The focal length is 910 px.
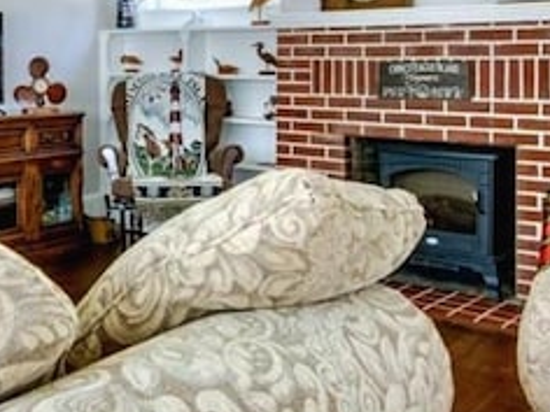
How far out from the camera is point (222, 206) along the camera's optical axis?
3.92 feet

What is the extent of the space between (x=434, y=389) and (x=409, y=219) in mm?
233

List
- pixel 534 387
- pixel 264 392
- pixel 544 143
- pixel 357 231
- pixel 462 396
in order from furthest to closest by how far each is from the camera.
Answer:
1. pixel 544 143
2. pixel 462 396
3. pixel 534 387
4. pixel 357 231
5. pixel 264 392

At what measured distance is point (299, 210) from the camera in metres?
1.13

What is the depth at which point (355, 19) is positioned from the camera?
477 centimetres

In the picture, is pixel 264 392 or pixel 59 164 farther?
pixel 59 164

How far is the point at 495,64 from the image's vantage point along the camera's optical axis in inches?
175

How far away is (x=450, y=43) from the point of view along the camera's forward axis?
454 centimetres

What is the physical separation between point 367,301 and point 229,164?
380 cm

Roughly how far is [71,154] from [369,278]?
162 inches

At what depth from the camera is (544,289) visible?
1.59 m

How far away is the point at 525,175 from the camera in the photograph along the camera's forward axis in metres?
4.44

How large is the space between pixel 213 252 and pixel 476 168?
11.7 ft

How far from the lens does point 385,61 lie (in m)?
4.75

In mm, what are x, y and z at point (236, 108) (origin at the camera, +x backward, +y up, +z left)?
(-5572, 603, 242)

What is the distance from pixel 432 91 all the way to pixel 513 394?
1881 mm

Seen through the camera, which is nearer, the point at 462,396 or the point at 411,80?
the point at 462,396

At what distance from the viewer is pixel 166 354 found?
3.10 ft

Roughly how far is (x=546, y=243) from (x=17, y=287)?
12.4ft

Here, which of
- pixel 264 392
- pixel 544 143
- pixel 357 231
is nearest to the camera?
pixel 264 392

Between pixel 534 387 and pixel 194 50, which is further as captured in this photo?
pixel 194 50

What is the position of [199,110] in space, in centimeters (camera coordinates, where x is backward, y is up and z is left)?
(-510, 54, 43)

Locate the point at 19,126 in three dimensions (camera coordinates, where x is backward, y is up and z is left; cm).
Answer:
(-477, 43, 138)
